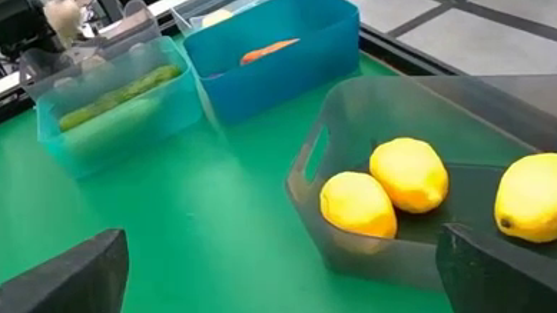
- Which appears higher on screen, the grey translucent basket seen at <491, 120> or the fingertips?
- In the picture, the grey translucent basket seen at <491, 120> appears higher than the fingertips.
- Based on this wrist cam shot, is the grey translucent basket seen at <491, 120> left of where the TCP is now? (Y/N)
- N
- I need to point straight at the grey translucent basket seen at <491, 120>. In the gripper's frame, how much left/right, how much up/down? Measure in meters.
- Move the gripper 0.191 meters right and 0.031 meters down.
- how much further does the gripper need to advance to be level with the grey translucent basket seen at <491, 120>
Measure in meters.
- Roughly 0.257 meters ahead of the tips.
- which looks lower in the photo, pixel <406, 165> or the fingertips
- The fingertips are lower in the photo.
